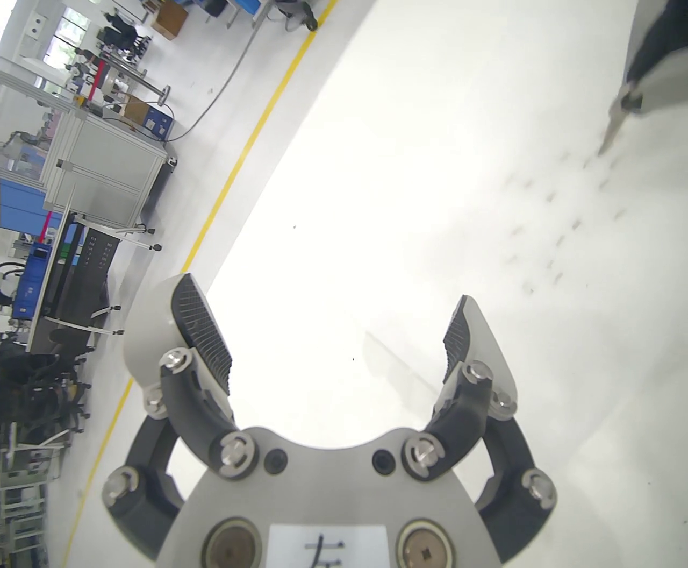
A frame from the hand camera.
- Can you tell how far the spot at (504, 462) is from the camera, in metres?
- 0.072 metres
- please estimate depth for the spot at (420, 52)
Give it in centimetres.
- 24.6 centimetres
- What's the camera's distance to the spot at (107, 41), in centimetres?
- 459.7 centimetres
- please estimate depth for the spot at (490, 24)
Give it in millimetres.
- 208 millimetres
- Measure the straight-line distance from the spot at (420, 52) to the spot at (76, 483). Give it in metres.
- 5.229 metres
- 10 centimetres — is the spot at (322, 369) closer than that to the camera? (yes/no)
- No
